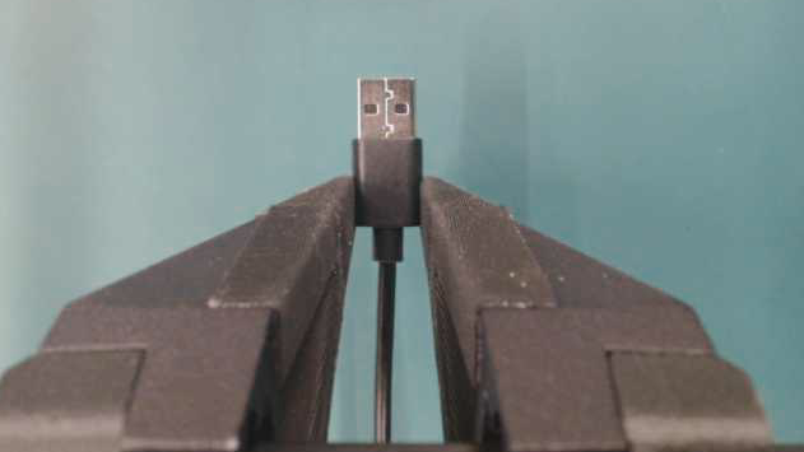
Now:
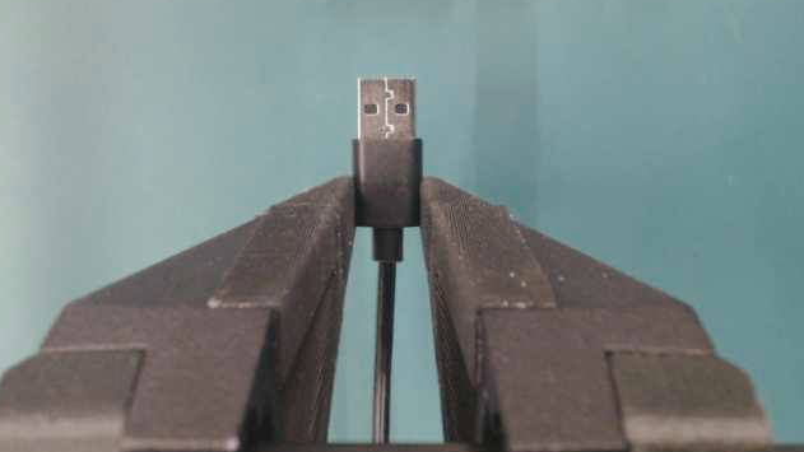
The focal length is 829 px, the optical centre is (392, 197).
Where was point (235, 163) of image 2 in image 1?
[212, 142]
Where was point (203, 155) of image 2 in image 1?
[179, 134]
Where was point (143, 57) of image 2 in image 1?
[119, 35]
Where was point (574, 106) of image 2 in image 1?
[557, 84]
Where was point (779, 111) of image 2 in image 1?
[766, 89]
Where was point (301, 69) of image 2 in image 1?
[280, 47]
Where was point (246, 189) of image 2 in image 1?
[223, 168]
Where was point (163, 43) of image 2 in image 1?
[140, 21]
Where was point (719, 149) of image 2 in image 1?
[706, 128]
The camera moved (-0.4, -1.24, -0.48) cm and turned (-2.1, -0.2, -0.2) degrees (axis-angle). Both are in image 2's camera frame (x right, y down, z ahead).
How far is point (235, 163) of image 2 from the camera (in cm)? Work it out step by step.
Match in image 1: (212, 142)
Lens distortion: small
With the camera's turn undone = (212, 142) rotated by (2.1, 0.2, 0.2) degrees = (215, 111)
Disparity in y = 111 - 163 = -52 px
Pixels from centre = 111 - 197 = -86 px
Depth = (focal length * move down - pixels from centre * move ahead) / disparity = (829 * (-1.24) - (-86) * (-0.48)) / (-52) = (-1027.96 - 41.28) / (-52) = -1069.24 / (-52) = 20.6 cm
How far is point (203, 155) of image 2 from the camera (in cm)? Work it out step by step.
Match in image 1: (179, 134)
Lens distortion: small
With the camera's turn undone = (179, 134) rotated by (2.1, 0.2, 0.2) degrees = (182, 103)
Disparity in y = 103 - 155 = -52 px
Pixels from centre = 103 - 197 = -94 px
Depth = (focal length * move down - pixels from centre * move ahead) / disparity = (829 * (-1.24) - (-94) * (-0.48)) / (-52) = (-1027.96 - 45.12) / (-52) = -1073.08 / (-52) = 20.6 cm
